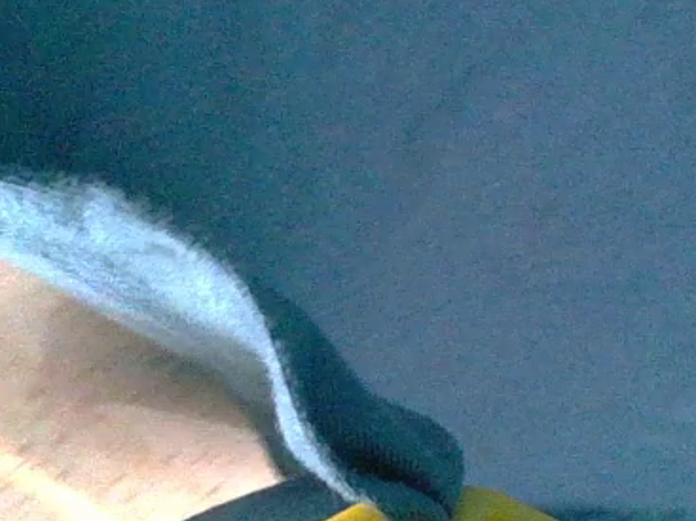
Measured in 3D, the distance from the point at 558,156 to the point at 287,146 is 10 centimeters.
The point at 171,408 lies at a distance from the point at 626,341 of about 18 centimeters.
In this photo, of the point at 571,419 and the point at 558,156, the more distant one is the point at 571,419.
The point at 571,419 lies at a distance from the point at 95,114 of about 22 centimeters.
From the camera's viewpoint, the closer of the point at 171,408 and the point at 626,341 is the point at 171,408.
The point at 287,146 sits 22 centimeters from the camera.
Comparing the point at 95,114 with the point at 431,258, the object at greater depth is the point at 431,258.
